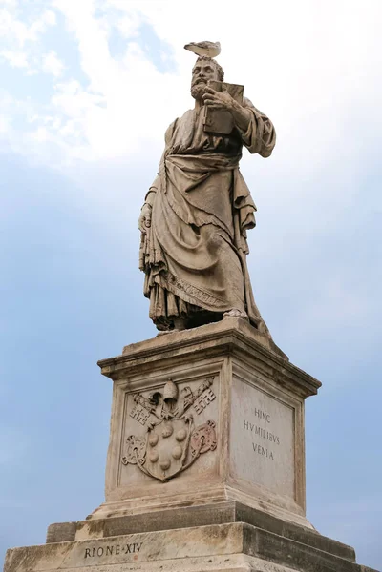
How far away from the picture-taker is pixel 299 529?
801cm

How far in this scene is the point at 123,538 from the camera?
753cm

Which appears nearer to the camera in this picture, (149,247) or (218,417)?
(218,417)

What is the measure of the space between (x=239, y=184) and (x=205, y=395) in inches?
107

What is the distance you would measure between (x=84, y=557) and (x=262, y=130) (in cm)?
506

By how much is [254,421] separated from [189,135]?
350 centimetres

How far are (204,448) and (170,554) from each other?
1178 millimetres

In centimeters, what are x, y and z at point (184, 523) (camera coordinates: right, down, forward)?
(-6, 214, 736)

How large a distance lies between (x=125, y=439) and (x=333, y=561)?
2.46 meters

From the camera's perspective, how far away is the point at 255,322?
909 centimetres

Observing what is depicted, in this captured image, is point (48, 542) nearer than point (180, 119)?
Yes

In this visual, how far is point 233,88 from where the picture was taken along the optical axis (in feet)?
31.1

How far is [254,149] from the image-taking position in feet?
31.2

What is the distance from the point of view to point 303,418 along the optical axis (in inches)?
366

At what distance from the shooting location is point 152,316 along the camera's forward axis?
9.25m

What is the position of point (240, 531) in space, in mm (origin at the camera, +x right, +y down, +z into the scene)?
(404, 2018, 6719)

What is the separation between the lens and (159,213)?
958 cm

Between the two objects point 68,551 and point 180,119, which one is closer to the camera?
point 68,551

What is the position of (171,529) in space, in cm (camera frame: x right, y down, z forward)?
(-17, 217, 730)

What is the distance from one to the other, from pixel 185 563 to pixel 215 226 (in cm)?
376

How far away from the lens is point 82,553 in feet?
25.5
